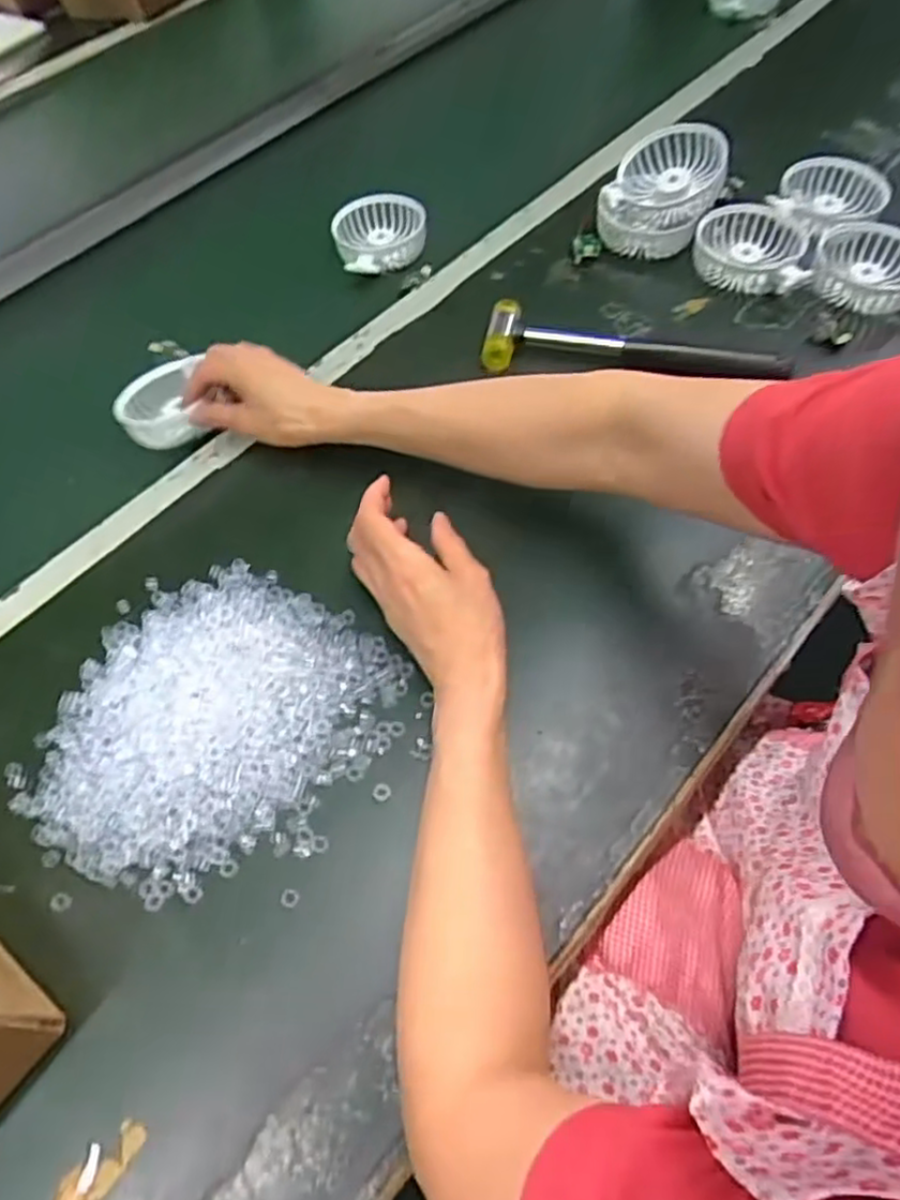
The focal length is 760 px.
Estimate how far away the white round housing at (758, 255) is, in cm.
66.1
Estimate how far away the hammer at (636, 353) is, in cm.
61.1
